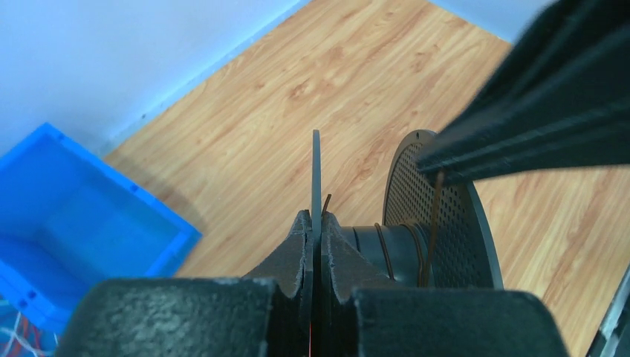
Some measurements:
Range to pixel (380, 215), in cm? 47.4 centimetres.
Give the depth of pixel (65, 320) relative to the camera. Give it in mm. 327 millimetres.
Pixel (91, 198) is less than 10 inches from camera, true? Nope.
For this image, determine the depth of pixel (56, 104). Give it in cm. 45.3 centimetres.
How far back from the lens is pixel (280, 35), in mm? 640 millimetres.
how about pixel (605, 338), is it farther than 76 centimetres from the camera Nope.
